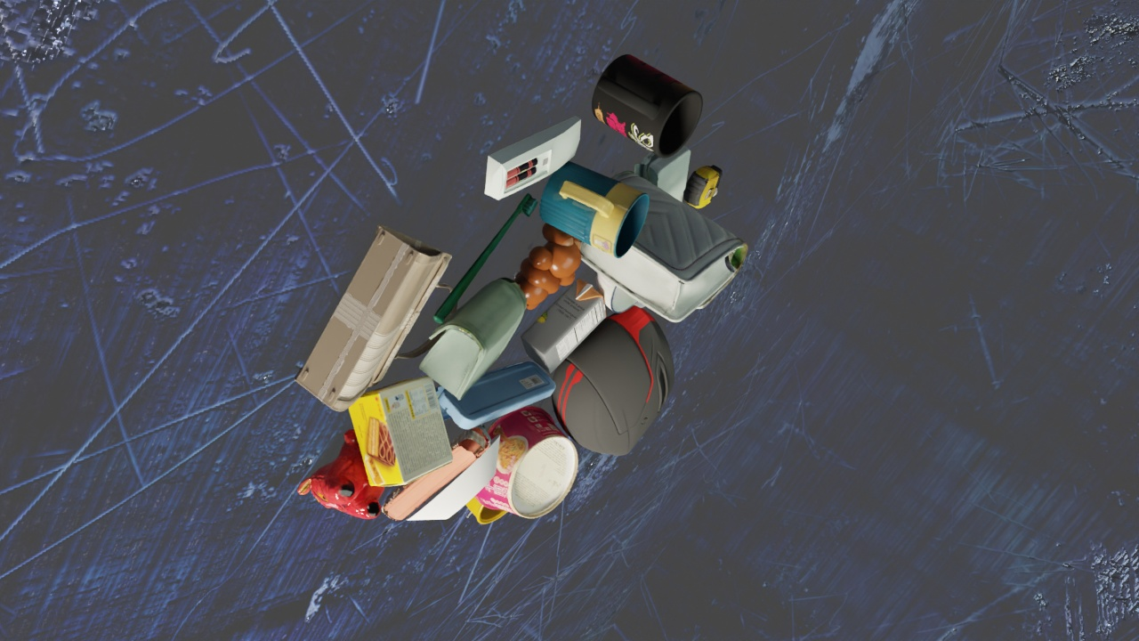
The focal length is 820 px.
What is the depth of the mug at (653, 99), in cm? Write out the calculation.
Opposite edges: (599, 77), (694, 131)
Actual size: about 12.3 cm
Apparent size = sqrt((694 - 599)^2 + (131 - 77)^2) = 109 px
Distance = focal length * actual size / apparent size = 820 * 12.3 / 109 = 92.5 cm
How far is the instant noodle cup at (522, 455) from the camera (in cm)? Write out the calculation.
Opposite edges: (527, 406), (526, 518)
Actual size: about 17.5 cm
Apparent size = sqrt((527 - 526)^2 + (518 - 406)^2) = 112 px
Distance = focal length * actual size / apparent size = 820 * 17.5 / 112 = 128.1 cm
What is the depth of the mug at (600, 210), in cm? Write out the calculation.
Opposite edges: (545, 187), (641, 230)
Actual size: about 12.2 cm
Apparent size = sqrt((641 - 545)^2 + (230 - 187)^2) = 105 px
Distance = focal length * actual size / apparent size = 820 * 12.2 / 105 = 95.3 cm
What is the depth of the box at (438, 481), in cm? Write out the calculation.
Opposite edges: (393, 520), (492, 438)
Actual size: about 17.2 cm
Apparent size = sqrt((492 - 393)^2 + (520 - 438)^2) = 129 px
Distance = focal length * actual size / apparent size = 820 * 17.2 / 129 = 109.3 cm
